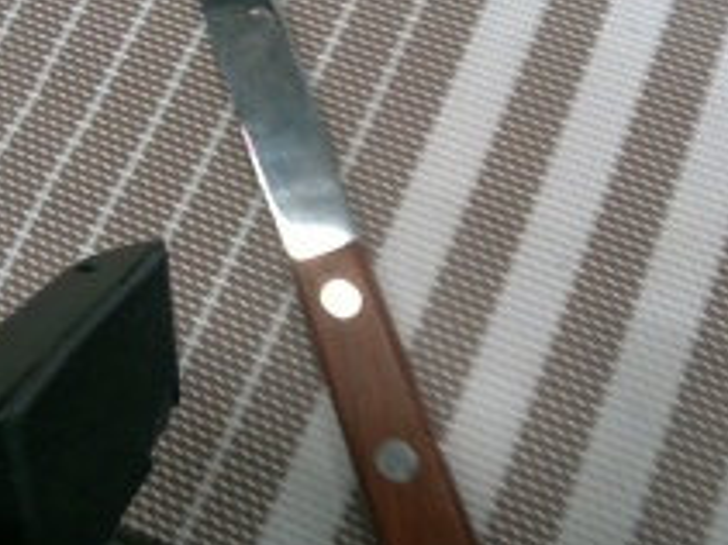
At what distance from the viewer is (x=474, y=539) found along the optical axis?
4.73 inches

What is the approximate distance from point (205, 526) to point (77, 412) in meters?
0.063

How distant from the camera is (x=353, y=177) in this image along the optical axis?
0.452ft

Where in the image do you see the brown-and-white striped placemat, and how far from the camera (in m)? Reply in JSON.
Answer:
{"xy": [646, 81], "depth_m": 0.136}

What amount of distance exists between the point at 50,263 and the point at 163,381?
0.059 metres

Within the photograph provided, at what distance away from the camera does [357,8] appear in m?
0.145

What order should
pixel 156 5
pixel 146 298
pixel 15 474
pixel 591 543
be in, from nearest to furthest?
1. pixel 15 474
2. pixel 146 298
3. pixel 591 543
4. pixel 156 5

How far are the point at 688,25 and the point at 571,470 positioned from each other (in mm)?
86

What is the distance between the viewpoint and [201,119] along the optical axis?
0.470 feet

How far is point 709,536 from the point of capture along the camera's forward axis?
0.119 m

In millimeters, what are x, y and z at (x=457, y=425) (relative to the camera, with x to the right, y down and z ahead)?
(16, 26, 127)

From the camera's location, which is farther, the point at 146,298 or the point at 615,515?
the point at 615,515

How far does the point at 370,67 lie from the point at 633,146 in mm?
51

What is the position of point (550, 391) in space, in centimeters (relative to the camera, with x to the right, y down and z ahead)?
(3.2, 2.0, 12.6)

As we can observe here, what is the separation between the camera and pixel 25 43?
0.495 ft

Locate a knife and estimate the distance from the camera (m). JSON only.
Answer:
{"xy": [350, 322], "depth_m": 0.127}

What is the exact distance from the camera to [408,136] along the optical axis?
138mm

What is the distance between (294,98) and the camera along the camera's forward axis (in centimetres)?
14.0

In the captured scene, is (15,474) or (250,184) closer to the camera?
(15,474)
